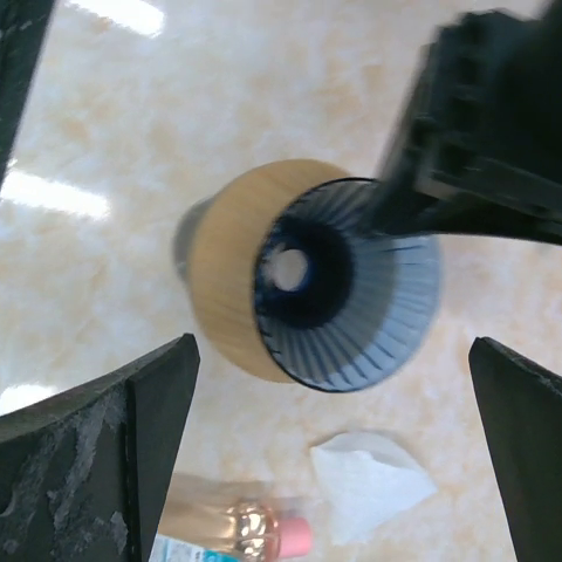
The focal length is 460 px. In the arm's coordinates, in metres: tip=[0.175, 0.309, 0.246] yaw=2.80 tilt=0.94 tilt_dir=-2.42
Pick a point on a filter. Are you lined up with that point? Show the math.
Filter: pixel (307, 301)
Where the gripper would land if lowered vertically: (237, 312)
Error right in the image ≈ 0.048 m
Error up in the image ≈ 0.000 m
Image right, in the arm's axes = (cos(yaw), sin(yaw)) = (cos(2.80), sin(2.80)) = (-0.942, 0.335)
Image up, in the arm's axes = (-sin(yaw), cos(yaw)) = (-0.335, -0.942)
Move = error right × image right + error up × image up = 0.048 × (-0.942, 0.335) + 0.000 × (-0.335, -0.942) = (-0.045, 0.016) m
New position = tip + move = (0.175, 0.309) + (-0.045, 0.016) = (0.130, 0.325) m
Distance to move = √((-0.045)² + 0.016²) = 0.048 m
Lined up (within 0.02 m)? 0.048 ≥ 0.02, so no
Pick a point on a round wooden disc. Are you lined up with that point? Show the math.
Round wooden disc: pixel (234, 225)
Where the gripper would land if lowered vertically: (237, 312)
Error right in the image ≈ 0.002 m
Error up in the image ≈ 0.041 m
Image right, in the arm's axes = (cos(yaw), sin(yaw)) = (cos(2.80), sin(2.80)) = (-0.942, 0.335)
Image up, in the arm's axes = (-sin(yaw), cos(yaw)) = (-0.335, -0.942)
Move = error right × image right + error up × image up = 0.002 × (-0.942, 0.335) + 0.041 × (-0.335, -0.942) = (-0.016, -0.038) m
New position = tip + move = (0.175, 0.309) + (-0.016, -0.038) = (0.159, 0.271) m
Distance to move = √((-0.016)² + (-0.038)²) = 0.041 m
Lined up (within 0.02 m)? 0.041 ≥ 0.02, so no
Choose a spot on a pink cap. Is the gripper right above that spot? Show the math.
Pink cap: pixel (296, 539)
Where the gripper would land if lowered vertically: (237, 312)
Error right in the image ≈ 0.091 m
Error up in the image ≈ -0.215 m
Image right, in the arm's axes = (cos(yaw), sin(yaw)) = (cos(2.80), sin(2.80)) = (-0.942, 0.335)
Image up, in the arm's axes = (-sin(yaw), cos(yaw)) = (-0.335, -0.942)
Move = error right × image right + error up × image up = 0.091 × (-0.942, 0.335) + (-0.215) × (-0.335, -0.942) = (-0.014, 0.233) m
New position = tip + move = (0.175, 0.309) + (-0.014, 0.233) = (0.161, 0.542) m
Distance to move = √((-0.014)² + 0.233²) = 0.233 m
Lined up (within 0.02 m)? 0.233 ≥ 0.02, so no
